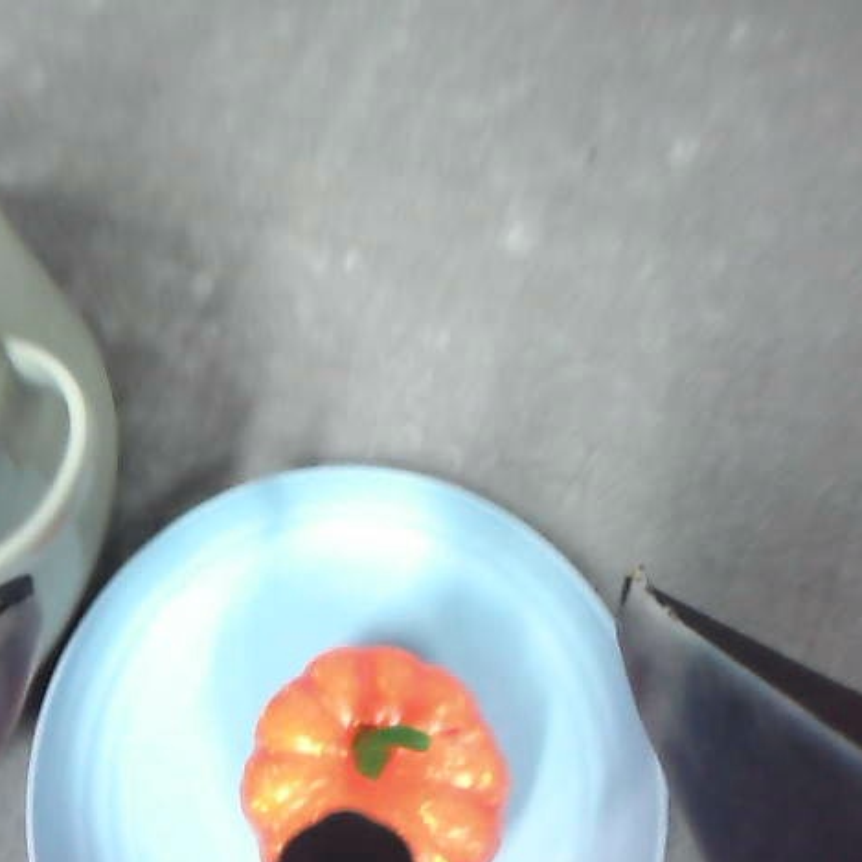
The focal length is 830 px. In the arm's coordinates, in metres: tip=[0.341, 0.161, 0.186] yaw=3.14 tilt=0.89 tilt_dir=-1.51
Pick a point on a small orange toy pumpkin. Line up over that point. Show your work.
Small orange toy pumpkin: at (377, 734)
Going straight down, the gripper lands at: (359, 729)
Gap right in the picture ≈ 0.005 m
Gap up in the picture ≈ -0.003 m
Picture right, in the arm's axes = (cos(yaw), sin(yaw)) = (cos(3.14), sin(3.14)) = (-1.000, 0.002)
Picture up, in the arm's axes = (-sin(yaw), cos(yaw)) = (-0.002, -1.000)
Move = gap right × picture right + gap up × picture up = 0.005 × (-1.000, 0.002) + (-0.003) × (-0.002, -1.000) = (-0.005, 0.003) m
Goal = tip + move = (0.341, 0.161) + (-0.005, 0.003) = (0.336, 0.164) m
Distance to move = √((-0.005)² + 0.003²) = 0.006 m
Lined up already (within 0.02 m)? 0.006 < 0.02, so yes
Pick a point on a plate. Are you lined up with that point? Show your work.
Plate: at (294, 565)
Going straight down, the gripper lands at: (359, 729)
Gap right in the picture ≈ -0.026 m
Gap up in the picture ≈ 0.068 m
Picture right, in the arm's axes = (cos(yaw), sin(yaw)) = (cos(3.14), sin(3.14)) = (-1.000, 0.002)
Picture up, in the arm's axes = (-sin(yaw), cos(yaw)) = (-0.002, -1.000)
Move = gap right × picture right + gap up × picture up = -0.026 × (-1.000, 0.002) + 0.068 × (-0.002, -1.000) = (0.026, -0.068) m
Goal = tip + move = (0.341, 0.161) + (0.026, -0.068) = (0.367, 0.093) m
Distance to move = √(0.026² + (-0.068)²) = 0.073 m
Lined up (within 0.02 m)? 0.073 ≥ 0.02, so no
